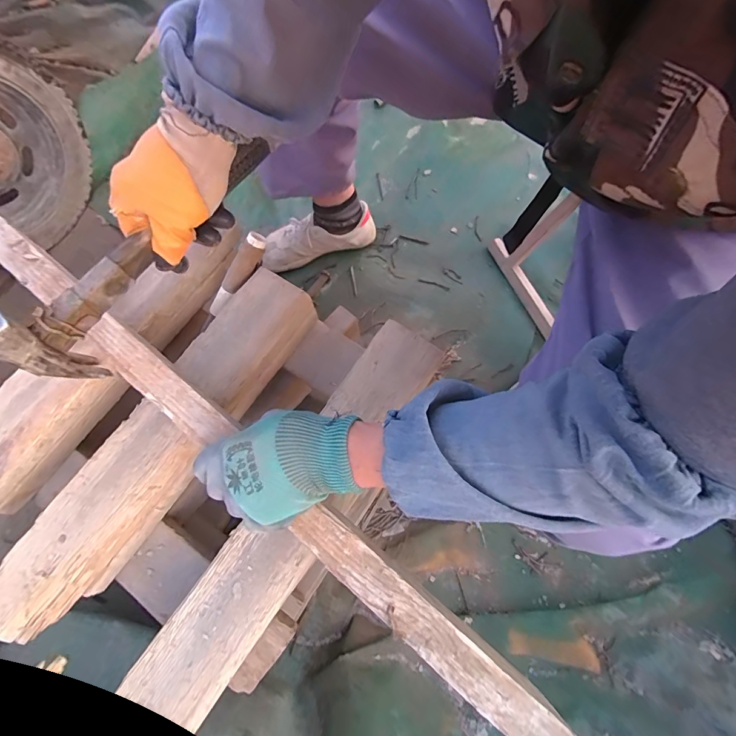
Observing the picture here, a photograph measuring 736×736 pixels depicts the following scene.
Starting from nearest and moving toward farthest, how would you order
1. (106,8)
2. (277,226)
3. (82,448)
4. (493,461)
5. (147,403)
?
(493,461)
(147,403)
(82,448)
(277,226)
(106,8)

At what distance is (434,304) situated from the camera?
83.3 cm

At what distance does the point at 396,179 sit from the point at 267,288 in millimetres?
525

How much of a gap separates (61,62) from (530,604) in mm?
1562

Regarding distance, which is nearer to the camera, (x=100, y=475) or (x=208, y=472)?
(x=208, y=472)

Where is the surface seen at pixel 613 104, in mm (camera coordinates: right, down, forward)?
(117, -126, 194)

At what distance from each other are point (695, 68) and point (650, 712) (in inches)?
31.06

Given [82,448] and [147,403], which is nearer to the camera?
[147,403]

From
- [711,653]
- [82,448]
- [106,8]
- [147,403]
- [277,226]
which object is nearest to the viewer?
[147,403]

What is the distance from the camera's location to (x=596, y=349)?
248 mm

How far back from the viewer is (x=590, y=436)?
22.4cm

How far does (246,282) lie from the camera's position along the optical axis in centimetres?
54.5

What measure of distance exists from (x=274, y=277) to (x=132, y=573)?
405 millimetres

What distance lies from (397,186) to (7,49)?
0.688m

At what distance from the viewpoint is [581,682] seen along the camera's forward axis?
2.037 feet

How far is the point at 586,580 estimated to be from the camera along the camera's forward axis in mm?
671

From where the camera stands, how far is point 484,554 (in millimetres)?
700

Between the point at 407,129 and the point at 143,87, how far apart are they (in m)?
0.617

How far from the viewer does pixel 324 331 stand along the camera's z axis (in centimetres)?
60.2

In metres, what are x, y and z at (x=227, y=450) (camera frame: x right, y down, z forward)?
(-0.122, 0.072, 0.358)

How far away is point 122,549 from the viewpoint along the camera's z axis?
47.5 centimetres

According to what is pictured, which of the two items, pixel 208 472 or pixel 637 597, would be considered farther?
pixel 637 597

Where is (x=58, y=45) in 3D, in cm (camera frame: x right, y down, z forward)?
(-76.3, -79.6, 102.5)
